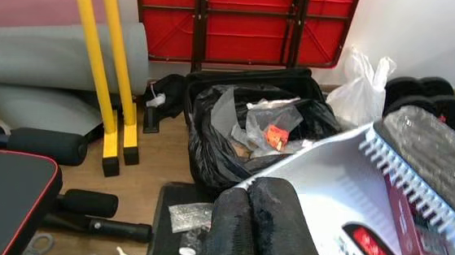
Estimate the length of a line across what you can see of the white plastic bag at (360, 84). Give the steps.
Physical span ≈ 27.0 cm
Opposite edges: (349, 122), (368, 59)
Apparent span = √((368 - 349)² + (122 - 59)²) = 66 px
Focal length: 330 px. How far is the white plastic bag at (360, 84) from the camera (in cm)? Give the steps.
Depth = focal length · physical span / apparent span = 330 · 27.0 / 66 = 135.0 cm
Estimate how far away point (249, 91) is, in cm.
109.7
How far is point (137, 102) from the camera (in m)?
1.409
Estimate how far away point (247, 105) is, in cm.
108.9
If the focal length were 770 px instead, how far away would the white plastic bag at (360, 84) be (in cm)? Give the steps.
Depth = focal length · physical span / apparent span = 770 · 27.0 / 66 = 315.0 cm
